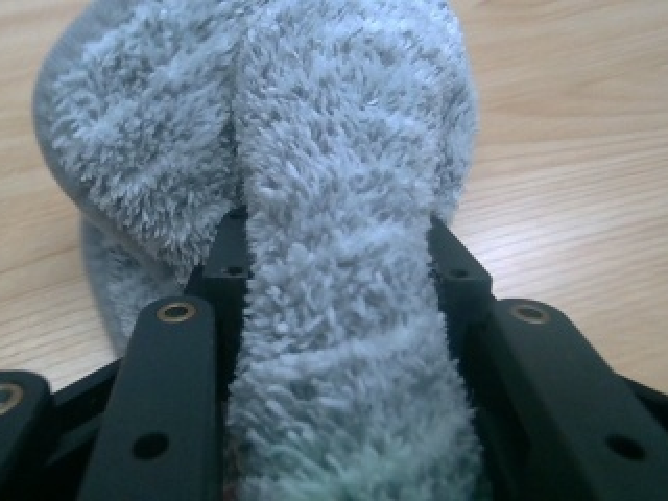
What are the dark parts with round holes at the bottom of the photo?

They are parts of the robot's gripper.

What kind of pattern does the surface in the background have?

Light wood grain

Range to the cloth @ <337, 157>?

8.0 cm

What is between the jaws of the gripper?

A fluffy piece of fabric is between the gripper's jaws.

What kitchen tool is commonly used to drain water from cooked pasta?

A colander

